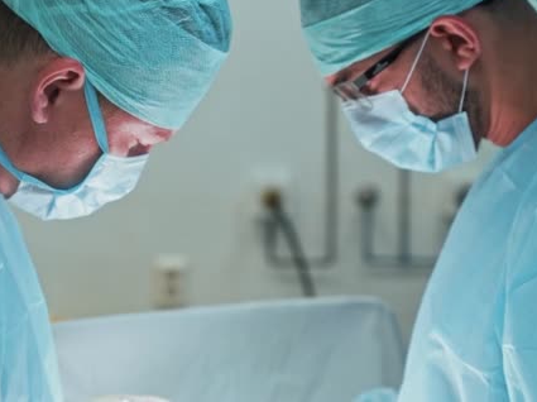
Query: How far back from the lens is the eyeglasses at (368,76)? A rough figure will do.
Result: Its depth is about 1.7 meters.
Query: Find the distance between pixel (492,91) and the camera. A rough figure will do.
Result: 1.6 meters or so.
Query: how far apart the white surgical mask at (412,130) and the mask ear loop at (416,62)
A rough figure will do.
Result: Close to 0.1 meters.
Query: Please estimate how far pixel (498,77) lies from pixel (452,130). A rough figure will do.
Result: Best guess: 0.1 meters.
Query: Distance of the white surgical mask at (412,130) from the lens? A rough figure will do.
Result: 1.7 meters, roughly.
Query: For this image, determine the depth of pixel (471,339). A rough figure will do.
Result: Pixel (471,339) sits about 1.6 meters away.
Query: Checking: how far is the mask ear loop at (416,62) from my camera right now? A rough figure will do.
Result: Roughly 1.7 meters from the viewpoint.
